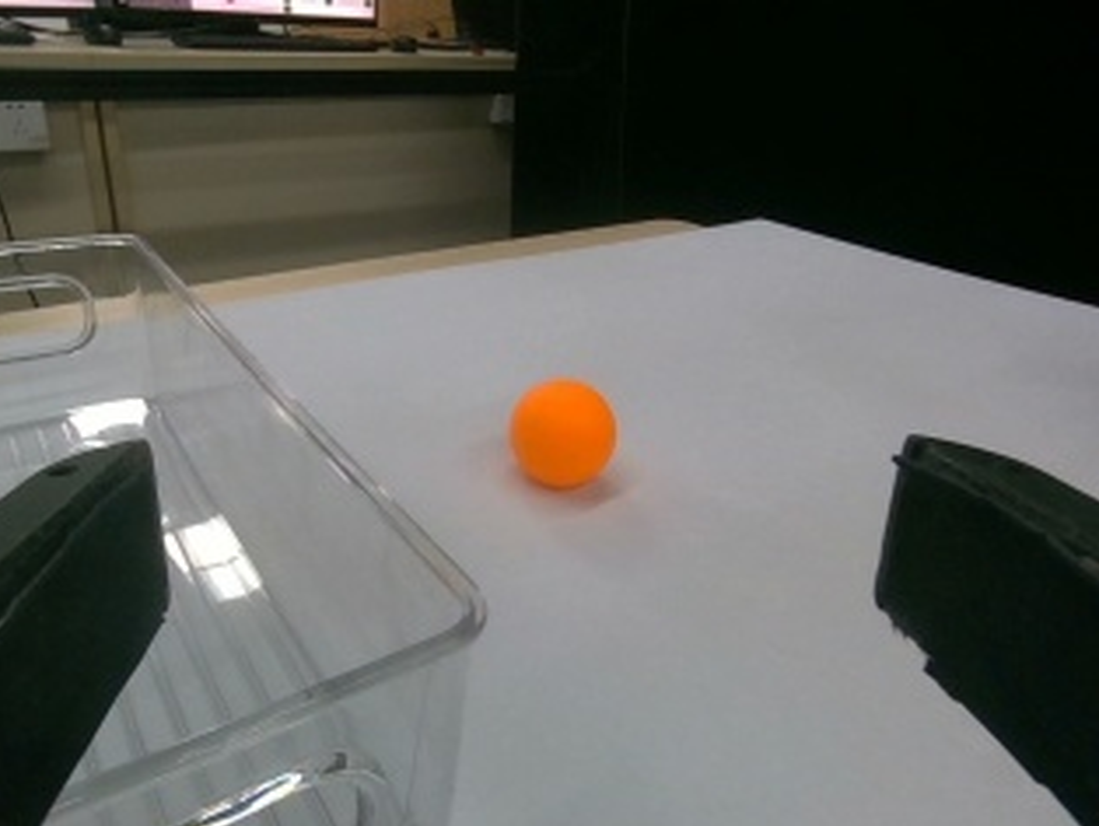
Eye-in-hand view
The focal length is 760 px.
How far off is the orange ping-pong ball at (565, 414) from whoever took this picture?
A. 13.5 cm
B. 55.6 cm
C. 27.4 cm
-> C.
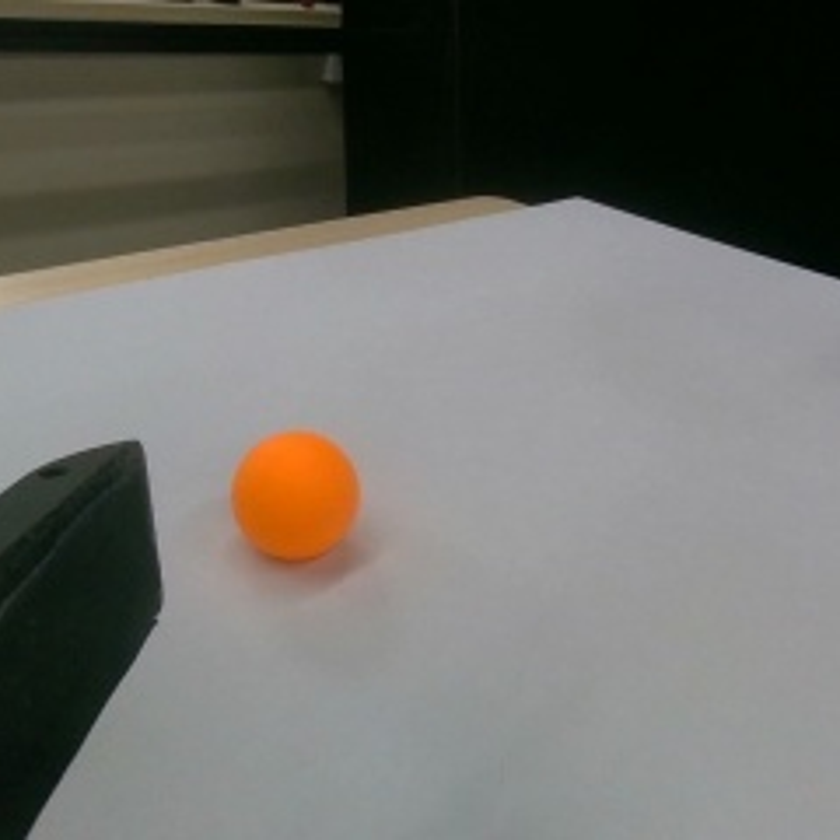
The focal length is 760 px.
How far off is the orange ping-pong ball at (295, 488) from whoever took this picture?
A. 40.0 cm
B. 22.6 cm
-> B.
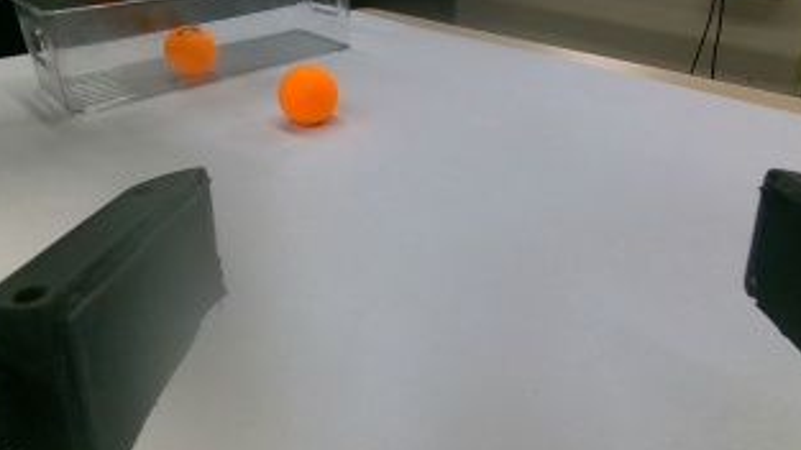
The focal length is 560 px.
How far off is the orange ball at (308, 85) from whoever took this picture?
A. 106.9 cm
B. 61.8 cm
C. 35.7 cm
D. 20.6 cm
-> C.
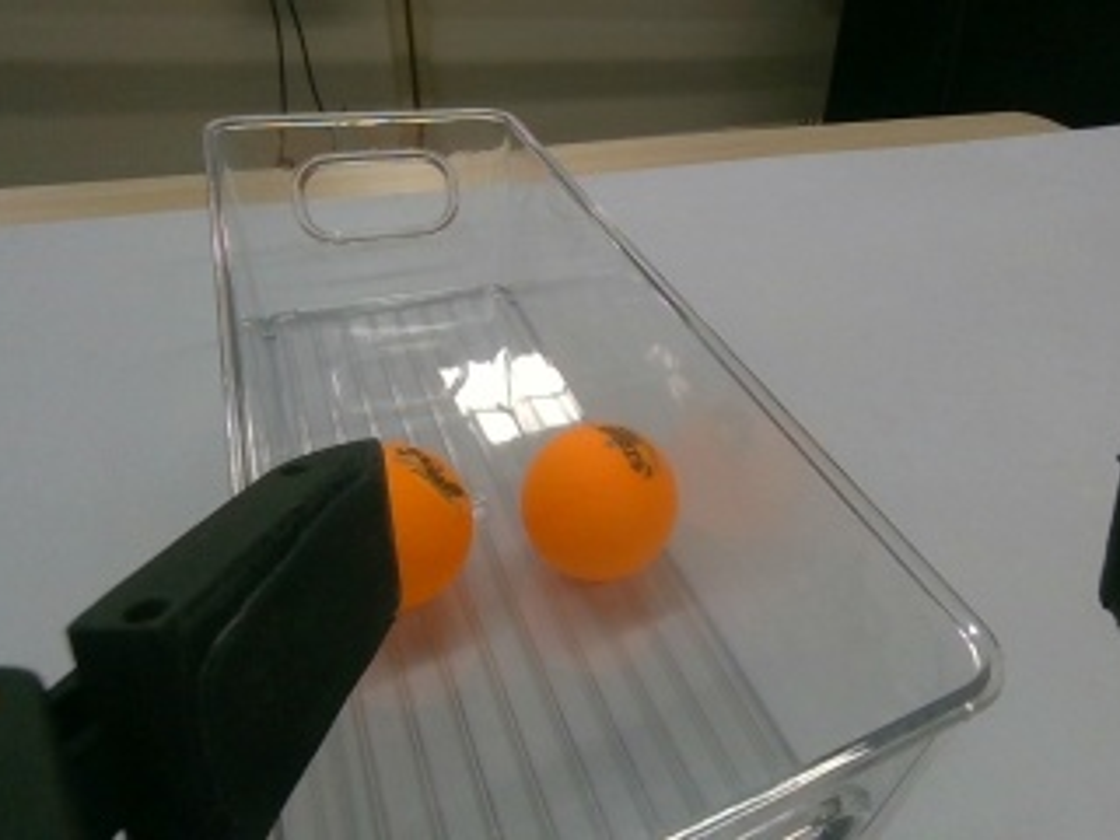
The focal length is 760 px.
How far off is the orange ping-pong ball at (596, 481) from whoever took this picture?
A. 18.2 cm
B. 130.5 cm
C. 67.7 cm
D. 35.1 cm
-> A.
